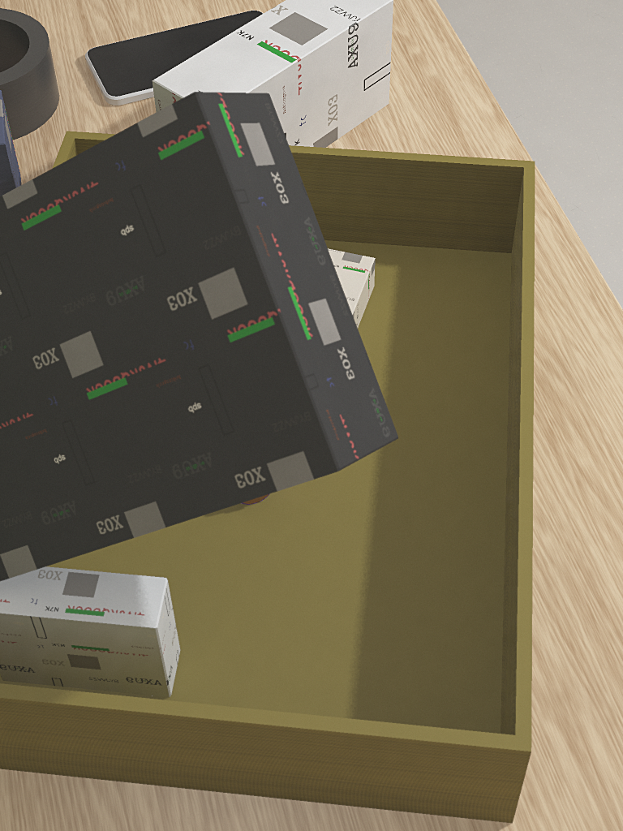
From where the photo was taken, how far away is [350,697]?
65.2 cm

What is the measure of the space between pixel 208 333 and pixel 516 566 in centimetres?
20.4

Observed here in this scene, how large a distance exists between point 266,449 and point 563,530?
26.0 cm

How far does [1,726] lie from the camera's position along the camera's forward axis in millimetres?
596

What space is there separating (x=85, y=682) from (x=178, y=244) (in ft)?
0.82

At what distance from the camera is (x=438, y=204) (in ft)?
2.75

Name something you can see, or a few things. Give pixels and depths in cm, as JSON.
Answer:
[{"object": "box", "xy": [88, 631], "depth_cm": 61.0}]

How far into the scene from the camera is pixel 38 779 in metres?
0.63

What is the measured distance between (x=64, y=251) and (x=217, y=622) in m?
0.23

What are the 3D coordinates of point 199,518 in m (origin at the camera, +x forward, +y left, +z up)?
(0.725, 0.062, -0.058)

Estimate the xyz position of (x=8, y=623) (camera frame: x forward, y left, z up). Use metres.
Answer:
(0.613, 0.143, -0.098)

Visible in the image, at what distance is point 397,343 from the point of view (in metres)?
0.81

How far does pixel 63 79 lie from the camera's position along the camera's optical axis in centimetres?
99.9

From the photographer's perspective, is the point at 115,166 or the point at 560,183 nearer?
the point at 115,166

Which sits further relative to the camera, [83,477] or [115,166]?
[83,477]

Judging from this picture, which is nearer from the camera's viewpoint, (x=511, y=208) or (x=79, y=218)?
(x=79, y=218)

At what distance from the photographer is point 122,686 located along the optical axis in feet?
2.13

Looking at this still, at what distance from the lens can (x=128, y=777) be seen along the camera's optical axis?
622 millimetres
